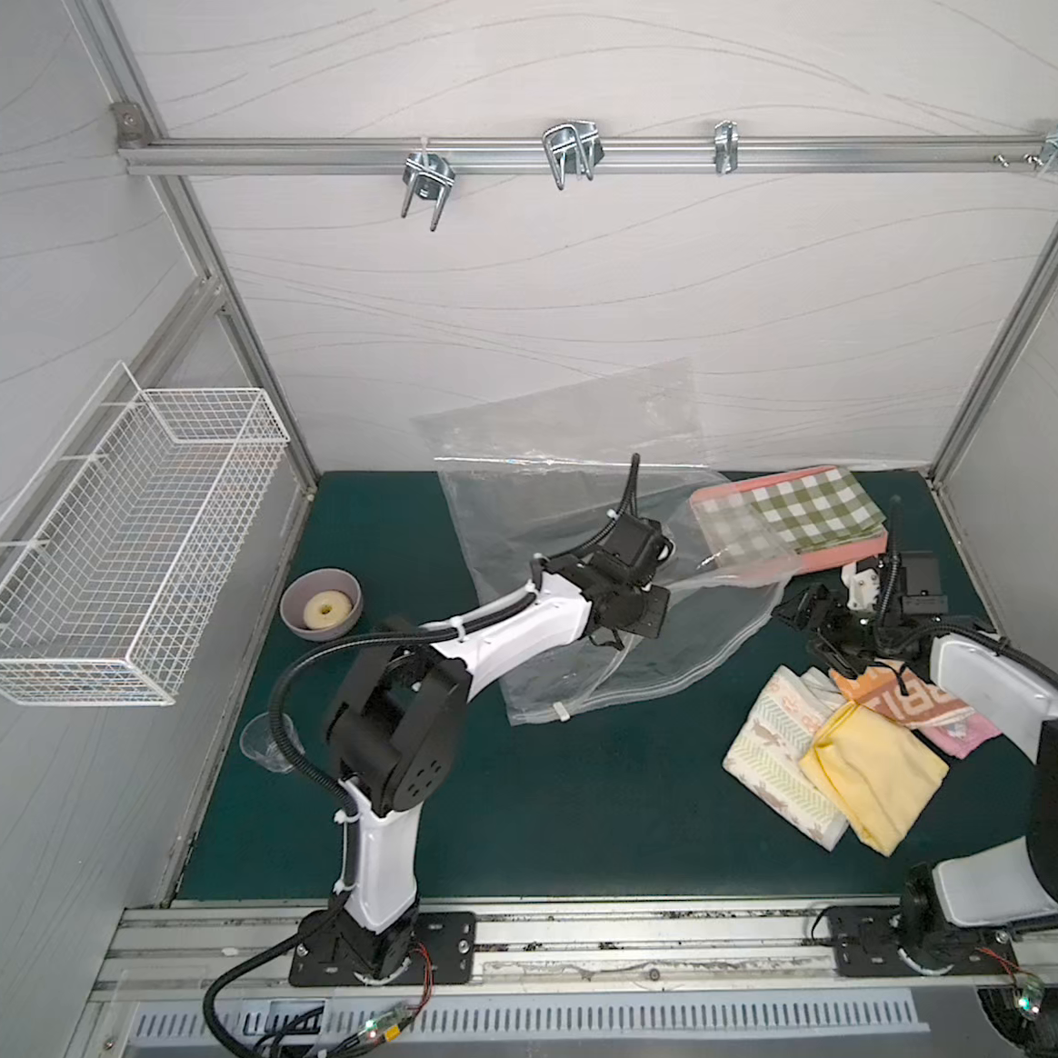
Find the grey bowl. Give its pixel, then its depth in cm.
(319, 606), 100.8 cm
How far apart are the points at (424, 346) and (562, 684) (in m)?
0.574
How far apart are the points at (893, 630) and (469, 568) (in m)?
0.647
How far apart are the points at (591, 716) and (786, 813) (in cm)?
27.6
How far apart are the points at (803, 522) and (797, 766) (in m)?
0.457
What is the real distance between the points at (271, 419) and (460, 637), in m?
0.438
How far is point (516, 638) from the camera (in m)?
0.578
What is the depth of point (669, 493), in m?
1.177
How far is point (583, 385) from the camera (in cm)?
113.6
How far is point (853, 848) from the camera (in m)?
0.831
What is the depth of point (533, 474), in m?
1.245
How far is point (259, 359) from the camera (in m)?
1.049
